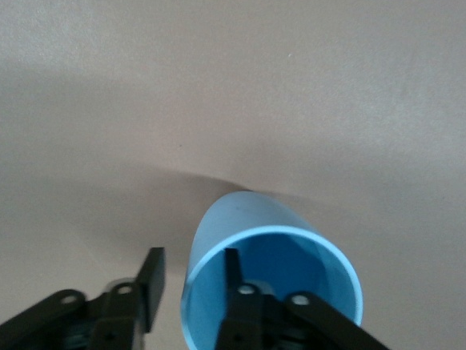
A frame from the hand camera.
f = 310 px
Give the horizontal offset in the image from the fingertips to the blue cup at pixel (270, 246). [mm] right by 52 mm
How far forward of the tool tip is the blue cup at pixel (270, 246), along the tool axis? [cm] about 5.9 cm
